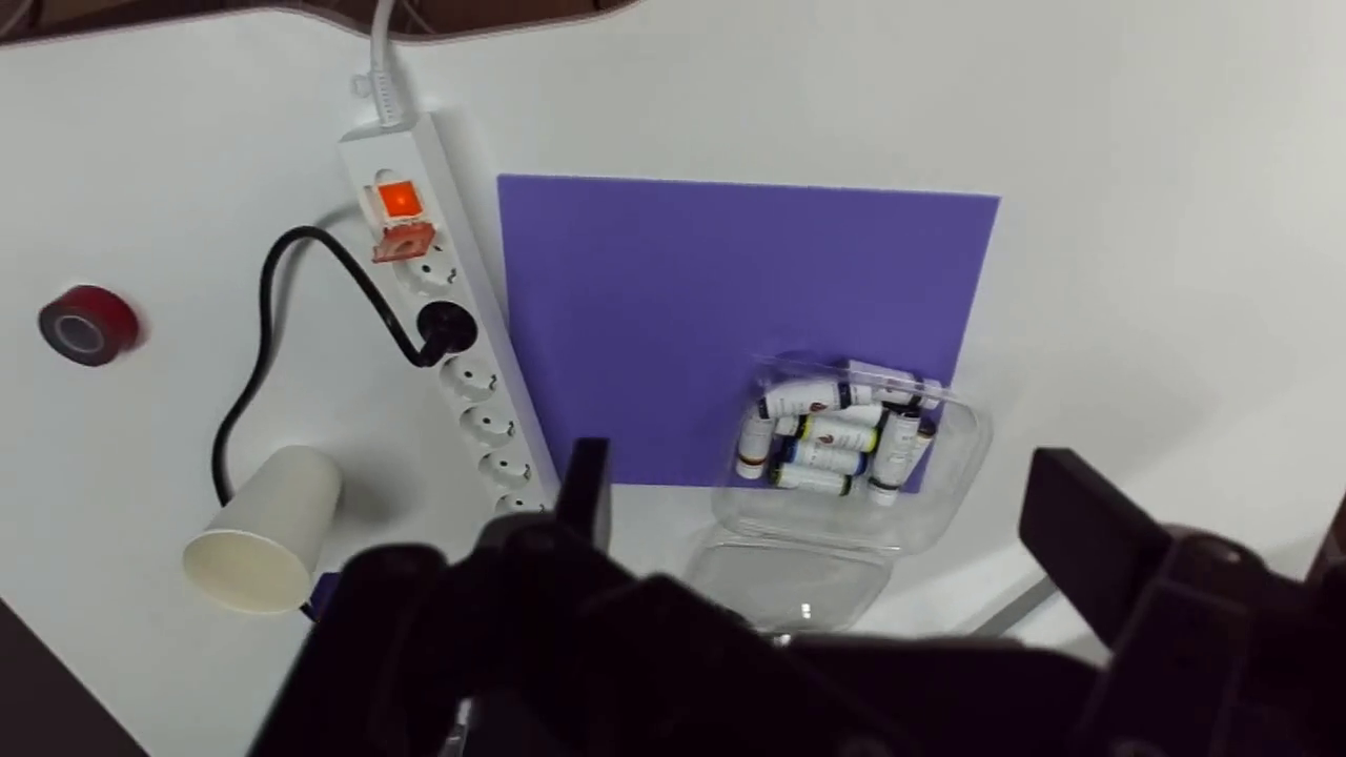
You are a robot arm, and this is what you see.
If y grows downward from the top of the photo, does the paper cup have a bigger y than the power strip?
Yes
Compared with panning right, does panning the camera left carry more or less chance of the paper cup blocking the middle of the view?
More
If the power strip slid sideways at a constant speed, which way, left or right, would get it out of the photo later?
Right
